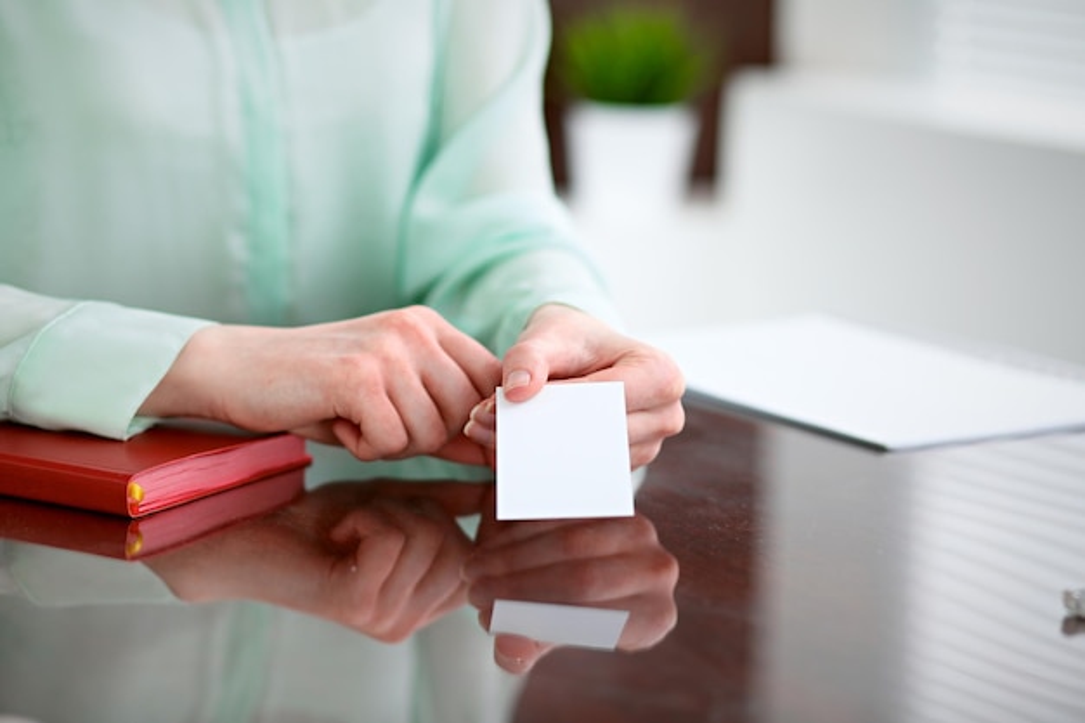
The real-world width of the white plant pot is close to 0.12 m.
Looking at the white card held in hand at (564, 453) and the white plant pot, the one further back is the white plant pot.
